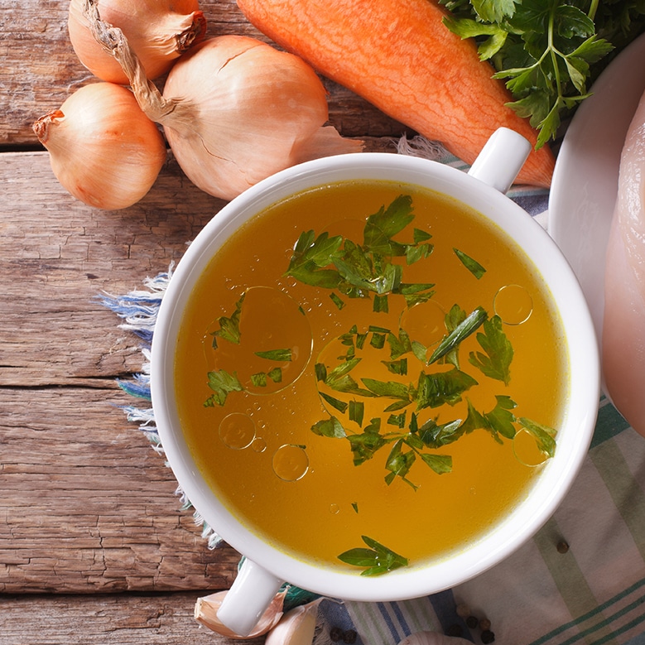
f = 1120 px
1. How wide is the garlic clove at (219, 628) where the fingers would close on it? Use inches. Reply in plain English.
The real-world width of the garlic clove at (219, 628) is close to 0.6 inches.
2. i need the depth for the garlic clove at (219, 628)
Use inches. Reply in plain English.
The z-distance from the camera to the garlic clove at (219, 628) is 13.4 inches.
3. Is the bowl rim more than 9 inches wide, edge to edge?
no
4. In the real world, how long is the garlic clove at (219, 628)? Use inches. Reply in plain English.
At full length, the garlic clove at (219, 628) measures close to 1.0 inches.
